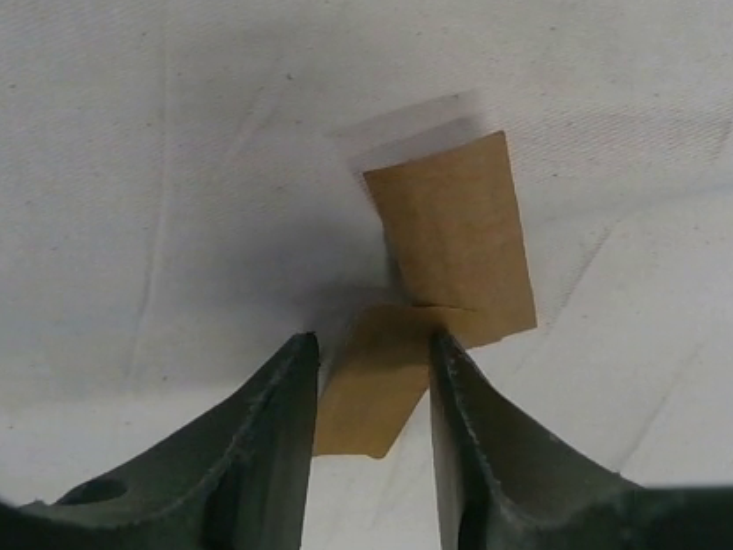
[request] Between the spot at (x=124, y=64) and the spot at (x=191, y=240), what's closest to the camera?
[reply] The spot at (x=124, y=64)
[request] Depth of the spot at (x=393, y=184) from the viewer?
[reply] ~12.2 cm
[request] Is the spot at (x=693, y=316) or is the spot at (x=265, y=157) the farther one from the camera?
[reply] The spot at (x=693, y=316)
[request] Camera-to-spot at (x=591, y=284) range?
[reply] ~15.0 cm
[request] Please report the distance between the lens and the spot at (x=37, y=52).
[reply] ~10.5 cm
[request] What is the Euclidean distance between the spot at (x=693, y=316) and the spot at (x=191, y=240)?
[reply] ~11.6 cm
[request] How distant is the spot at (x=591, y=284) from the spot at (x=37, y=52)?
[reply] ~11.5 cm
